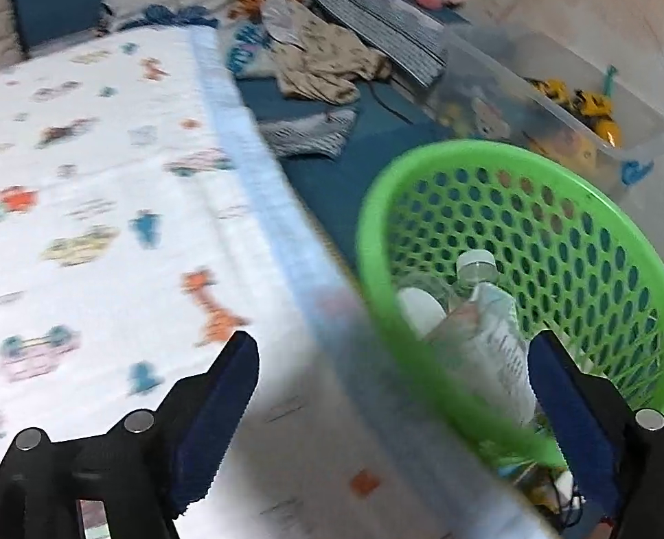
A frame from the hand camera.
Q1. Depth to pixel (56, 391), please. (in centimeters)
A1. 17.7 cm, roughly.

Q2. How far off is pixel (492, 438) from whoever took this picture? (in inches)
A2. I'd estimate 7.0 in.

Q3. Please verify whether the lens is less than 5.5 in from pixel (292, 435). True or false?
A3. false

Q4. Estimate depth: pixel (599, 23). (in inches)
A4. It's roughly 25.7 in from the lens.

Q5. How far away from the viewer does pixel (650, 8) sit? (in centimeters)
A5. About 53.4 cm.

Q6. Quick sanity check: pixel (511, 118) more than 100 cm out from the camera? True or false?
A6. false

